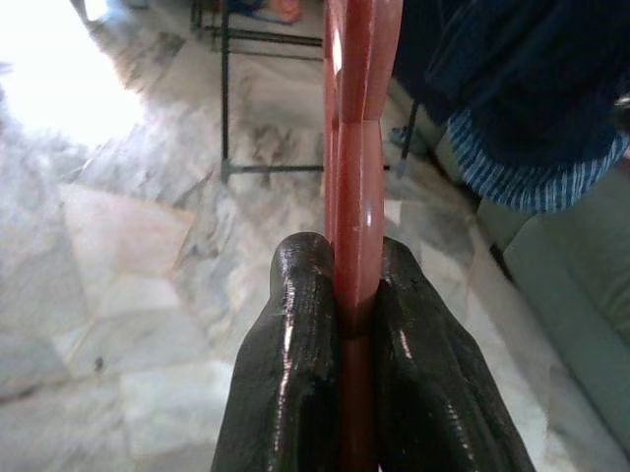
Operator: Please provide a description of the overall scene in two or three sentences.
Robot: Two black gripper fingers hold a long, glossy reddish-brown object upright above a floor of irregular, marble-like stone pieces. A dark metal frame with thin legs stands in the background. Dark blue fabric with a patterned edge hangs at the upper right, beside a greenish-grey surface.
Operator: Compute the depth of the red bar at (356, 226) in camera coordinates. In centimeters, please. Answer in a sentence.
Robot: The scene depth at the red bar at (356, 226) is 6.6cm.
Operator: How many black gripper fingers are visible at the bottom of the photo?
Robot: Two gripper fingers.
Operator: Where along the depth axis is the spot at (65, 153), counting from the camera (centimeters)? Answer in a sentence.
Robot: As far as I can tell, the spot at (65, 153) is 100.8cm from the camera.
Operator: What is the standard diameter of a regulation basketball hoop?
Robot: A regulation basketball hoop has an inner diameter of 18 inches, or approximately 45.7 centimetres.
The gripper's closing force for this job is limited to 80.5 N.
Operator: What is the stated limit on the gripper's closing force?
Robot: The gripper's closing force is limited to 80.5 N.
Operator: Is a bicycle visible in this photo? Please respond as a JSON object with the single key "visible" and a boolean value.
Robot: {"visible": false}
